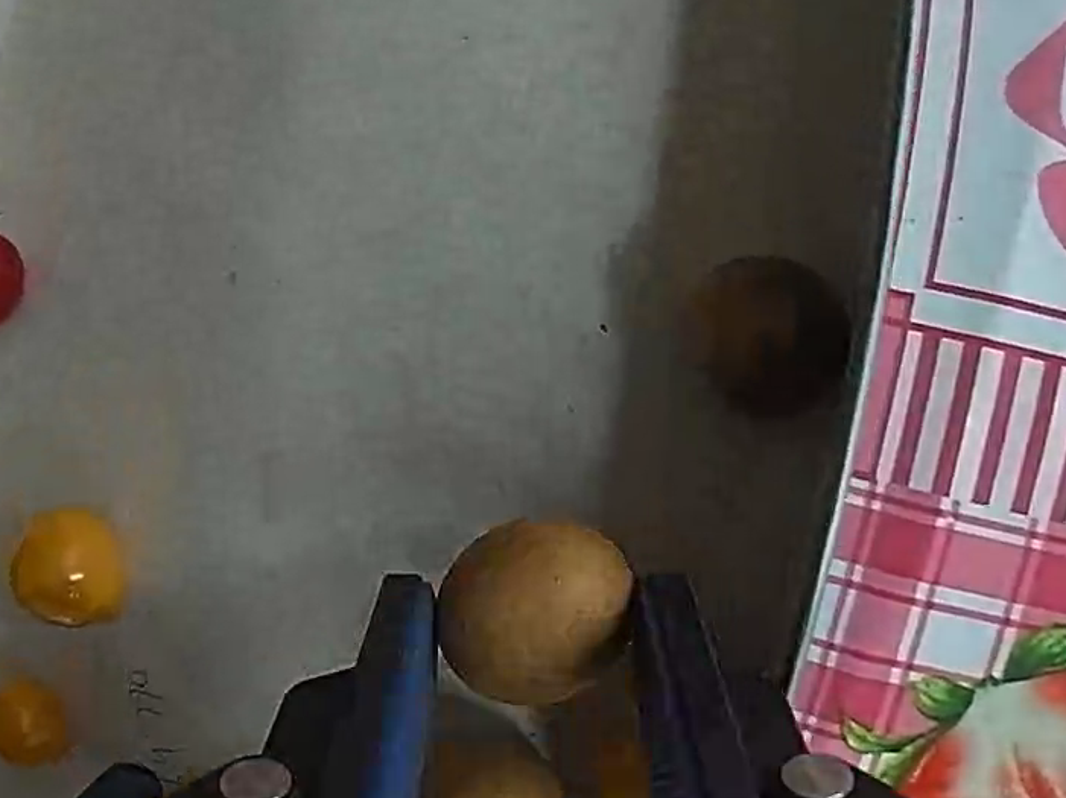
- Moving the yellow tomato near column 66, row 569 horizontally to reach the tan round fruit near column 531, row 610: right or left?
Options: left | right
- right
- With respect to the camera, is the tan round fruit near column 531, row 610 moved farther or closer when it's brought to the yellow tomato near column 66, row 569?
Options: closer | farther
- farther
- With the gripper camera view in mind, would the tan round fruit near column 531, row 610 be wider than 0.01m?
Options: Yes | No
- Yes
